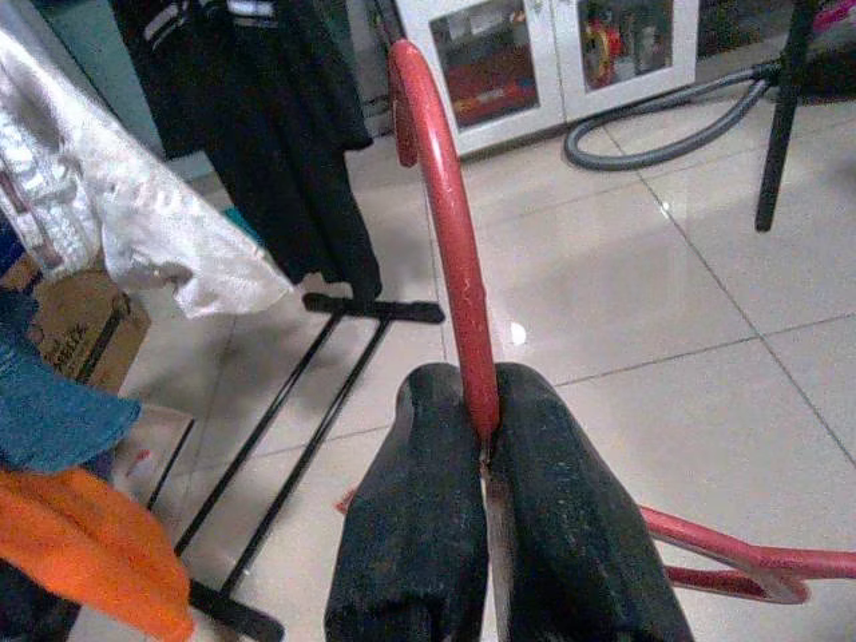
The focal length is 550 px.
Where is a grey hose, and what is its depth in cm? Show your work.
Position in the image: (763, 74)
Opposite edges: (569, 158), (758, 98)
Size in the image = √((758 − 569)² + (158 − 98)²) = 198 px
Physical size ≈ 44.4 cm
Distance from the camera = focal length × physical size ÷ size in the image = 550 × 44.4 ÷ 198 = 123.3 cm
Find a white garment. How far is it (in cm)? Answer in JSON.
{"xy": [87, 181], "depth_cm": 56.1}
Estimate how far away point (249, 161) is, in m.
0.92
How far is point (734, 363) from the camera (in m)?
0.89
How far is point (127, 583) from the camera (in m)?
0.62
